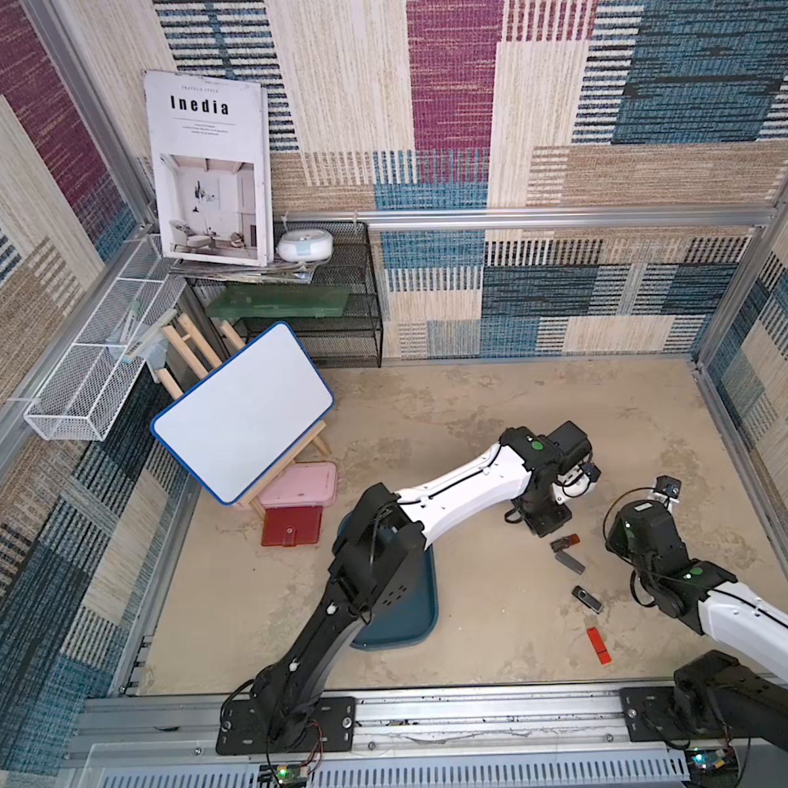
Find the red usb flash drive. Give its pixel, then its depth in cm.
(595, 641), 82.9 cm
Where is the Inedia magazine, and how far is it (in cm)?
(213, 135), 77.5 cm
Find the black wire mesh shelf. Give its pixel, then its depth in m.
(354, 341), 1.218 m
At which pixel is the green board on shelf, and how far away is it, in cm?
(234, 301), 101.1 cm
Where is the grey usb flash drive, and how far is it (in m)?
(561, 556), 0.912 m
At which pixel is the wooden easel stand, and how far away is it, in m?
(193, 362), 0.828 m
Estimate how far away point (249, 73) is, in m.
0.77
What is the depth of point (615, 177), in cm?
92.7
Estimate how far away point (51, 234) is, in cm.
72.5
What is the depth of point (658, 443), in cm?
107.3
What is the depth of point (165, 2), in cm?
70.4
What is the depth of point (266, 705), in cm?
64.2
